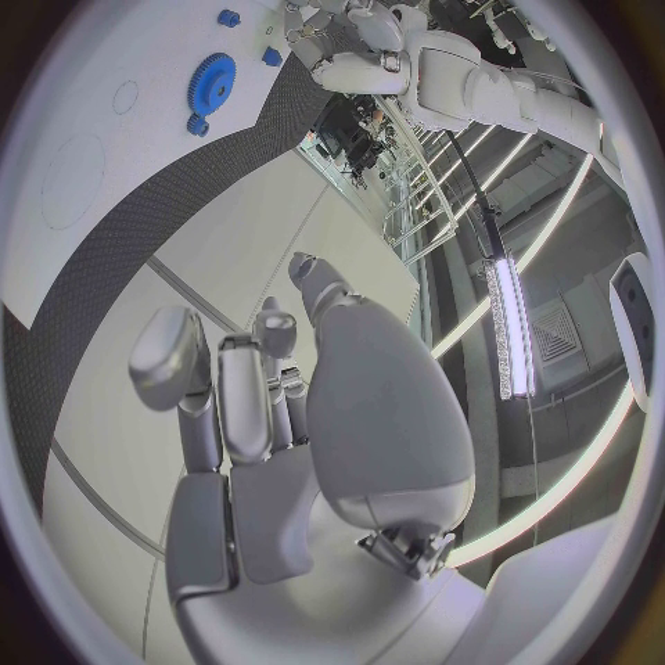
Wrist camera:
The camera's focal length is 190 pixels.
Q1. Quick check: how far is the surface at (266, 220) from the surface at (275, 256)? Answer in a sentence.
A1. Taking depth into account, the surface at (266, 220) and the surface at (275, 256) are 19.7 cm apart.

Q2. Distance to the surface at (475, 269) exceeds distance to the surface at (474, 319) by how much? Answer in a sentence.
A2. Along the optical axis, the surface at (475, 269) is offset behind the surface at (474, 319) by 85.4 cm.

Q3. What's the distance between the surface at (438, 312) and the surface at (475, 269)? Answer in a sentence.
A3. The surface at (475, 269) lies at a distance from the surface at (438, 312) of about 83.5 cm.

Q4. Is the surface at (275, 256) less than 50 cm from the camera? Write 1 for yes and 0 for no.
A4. 0

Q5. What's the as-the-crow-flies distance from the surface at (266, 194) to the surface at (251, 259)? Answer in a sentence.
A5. As the crow flies, the surface at (266, 194) to the surface at (251, 259) is 36.0 cm.

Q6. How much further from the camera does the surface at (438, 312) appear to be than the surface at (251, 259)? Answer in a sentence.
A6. The depth of the surface at (438, 312) exceeds that of the surface at (251, 259) by 138.7 cm.

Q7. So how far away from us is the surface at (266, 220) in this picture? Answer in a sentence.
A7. From the viewpoint of this photo, the surface at (266, 220) is 107.4 cm away.

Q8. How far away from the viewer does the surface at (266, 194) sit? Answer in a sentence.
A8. Judging by eye, the surface at (266, 194) is 104.8 cm from the camera.

